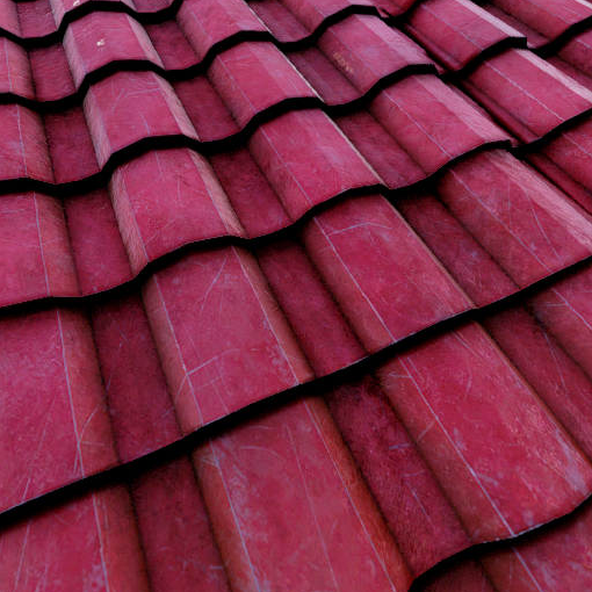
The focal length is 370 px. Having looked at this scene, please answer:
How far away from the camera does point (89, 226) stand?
124cm

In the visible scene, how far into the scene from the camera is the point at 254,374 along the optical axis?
0.95m

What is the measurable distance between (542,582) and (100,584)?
0.95 m

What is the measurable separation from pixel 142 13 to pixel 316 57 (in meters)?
0.90

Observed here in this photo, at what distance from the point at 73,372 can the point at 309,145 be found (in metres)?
1.05

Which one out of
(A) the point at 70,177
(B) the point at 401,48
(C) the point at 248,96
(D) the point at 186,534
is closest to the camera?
(D) the point at 186,534

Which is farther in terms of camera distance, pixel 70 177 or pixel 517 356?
pixel 70 177

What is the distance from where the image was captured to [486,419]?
0.96 meters

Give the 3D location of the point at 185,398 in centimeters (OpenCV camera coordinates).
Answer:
(-29, 27, 95)

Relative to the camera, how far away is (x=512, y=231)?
49.5 inches

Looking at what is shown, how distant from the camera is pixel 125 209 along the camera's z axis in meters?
1.21

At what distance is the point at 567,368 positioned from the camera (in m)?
1.14

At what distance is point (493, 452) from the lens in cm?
93

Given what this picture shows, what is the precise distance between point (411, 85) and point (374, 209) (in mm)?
670

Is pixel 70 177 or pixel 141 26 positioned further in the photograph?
pixel 141 26

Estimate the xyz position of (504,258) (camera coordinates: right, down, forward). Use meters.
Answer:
(0.67, -0.12, 1.26)

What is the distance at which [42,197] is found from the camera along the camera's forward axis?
1.22 m

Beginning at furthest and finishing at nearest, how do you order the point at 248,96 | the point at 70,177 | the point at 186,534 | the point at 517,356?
the point at 248,96 → the point at 70,177 → the point at 517,356 → the point at 186,534

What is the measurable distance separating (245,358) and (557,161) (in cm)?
145

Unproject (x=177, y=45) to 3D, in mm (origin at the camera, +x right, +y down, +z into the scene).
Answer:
(-566, -1184, 1708)

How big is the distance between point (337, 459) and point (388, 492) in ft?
0.52

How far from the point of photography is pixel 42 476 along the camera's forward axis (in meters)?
0.81

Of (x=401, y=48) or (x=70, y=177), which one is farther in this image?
(x=401, y=48)
